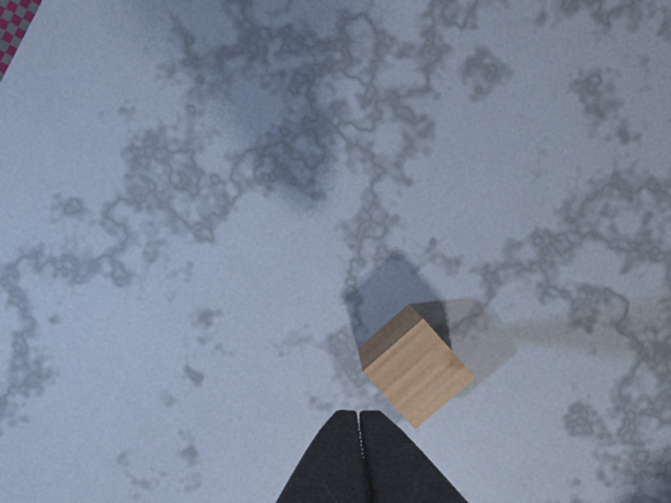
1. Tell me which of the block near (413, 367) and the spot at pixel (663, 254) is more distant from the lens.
the spot at pixel (663, 254)
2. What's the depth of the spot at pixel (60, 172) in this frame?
22.6 centimeters
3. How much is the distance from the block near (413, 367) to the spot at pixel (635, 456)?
15.1 centimeters
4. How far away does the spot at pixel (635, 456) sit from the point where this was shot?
23.9 centimeters
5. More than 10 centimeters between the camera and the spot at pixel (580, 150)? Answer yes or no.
yes
